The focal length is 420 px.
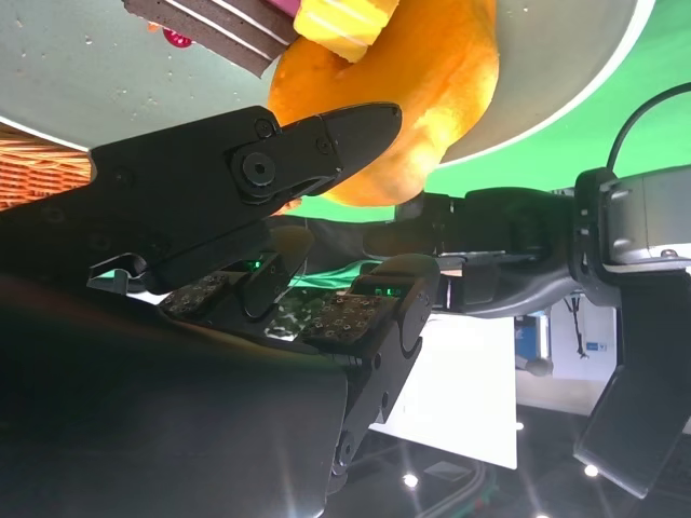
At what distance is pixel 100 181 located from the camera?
0.064m

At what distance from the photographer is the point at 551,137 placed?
0.405 m

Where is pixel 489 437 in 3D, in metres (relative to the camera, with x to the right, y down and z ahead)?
(0.750, 0.967, 2.243)

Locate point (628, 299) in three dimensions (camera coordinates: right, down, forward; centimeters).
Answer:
(13.1, 1.9, 19.5)

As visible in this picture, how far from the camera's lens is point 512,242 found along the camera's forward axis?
0.773ft

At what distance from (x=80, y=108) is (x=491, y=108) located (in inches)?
6.68

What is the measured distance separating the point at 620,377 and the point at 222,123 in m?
0.203

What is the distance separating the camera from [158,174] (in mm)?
70

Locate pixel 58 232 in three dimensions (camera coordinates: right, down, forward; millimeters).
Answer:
(-42, -4, 61)

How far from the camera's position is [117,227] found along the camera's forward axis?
0.066m

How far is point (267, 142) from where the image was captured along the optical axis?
0.270ft

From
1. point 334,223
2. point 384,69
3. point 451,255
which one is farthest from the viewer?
point 334,223

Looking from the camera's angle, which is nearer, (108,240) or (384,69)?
(108,240)

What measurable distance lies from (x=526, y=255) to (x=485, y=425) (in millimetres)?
2303

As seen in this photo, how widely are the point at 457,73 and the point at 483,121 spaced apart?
2.04 inches

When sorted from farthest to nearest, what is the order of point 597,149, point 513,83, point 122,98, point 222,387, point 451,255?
point 597,149
point 451,255
point 122,98
point 513,83
point 222,387

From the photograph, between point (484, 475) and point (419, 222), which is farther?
point (484, 475)

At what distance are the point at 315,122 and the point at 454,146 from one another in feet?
0.378

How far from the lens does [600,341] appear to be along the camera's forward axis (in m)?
4.003

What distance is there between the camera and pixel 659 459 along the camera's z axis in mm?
176

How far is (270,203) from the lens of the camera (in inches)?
3.36

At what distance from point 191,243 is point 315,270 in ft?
3.430

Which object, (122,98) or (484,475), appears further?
(484,475)
